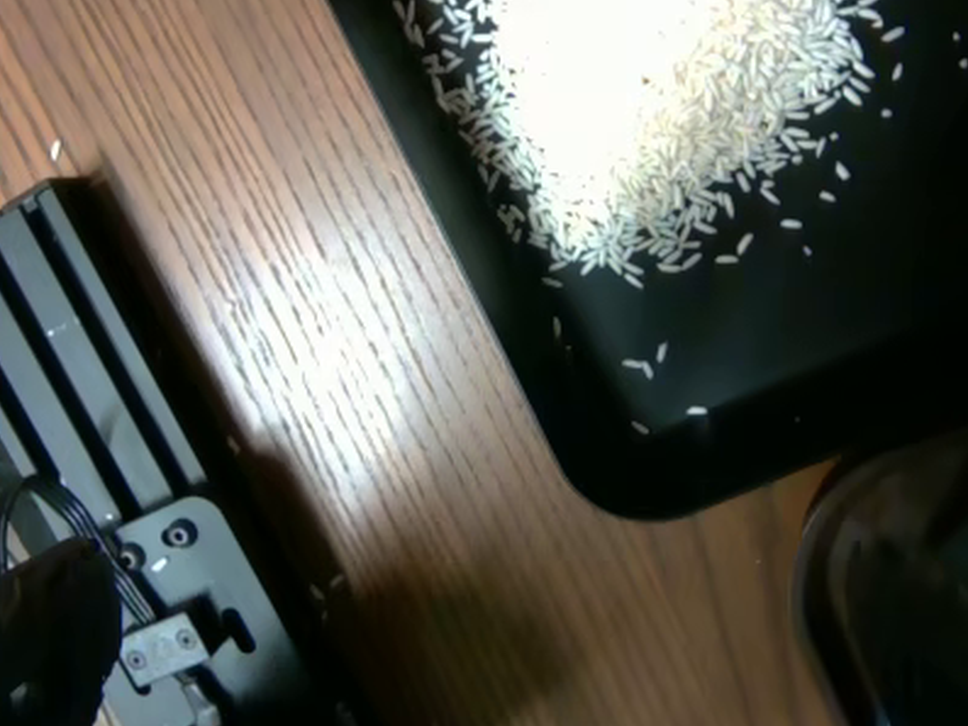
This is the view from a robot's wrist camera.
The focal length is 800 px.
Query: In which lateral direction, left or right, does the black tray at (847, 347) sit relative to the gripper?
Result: My answer: right.
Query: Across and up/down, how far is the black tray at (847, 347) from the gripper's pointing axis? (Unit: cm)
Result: Go 10.7 cm to the right and 4.0 cm down.
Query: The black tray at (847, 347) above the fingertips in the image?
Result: Yes.
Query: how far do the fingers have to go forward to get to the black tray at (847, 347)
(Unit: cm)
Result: Still 12.7 cm.
